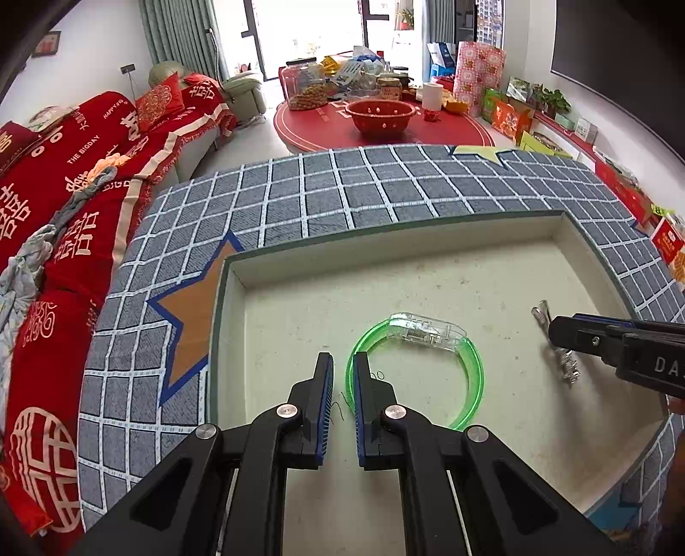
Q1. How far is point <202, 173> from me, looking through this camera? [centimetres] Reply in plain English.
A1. I'd estimate 144.1 centimetres.

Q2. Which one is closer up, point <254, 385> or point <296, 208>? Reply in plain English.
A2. Point <254, 385> is nearer the lens.

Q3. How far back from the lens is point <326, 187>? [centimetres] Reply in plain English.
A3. It's 26.0 centimetres away.

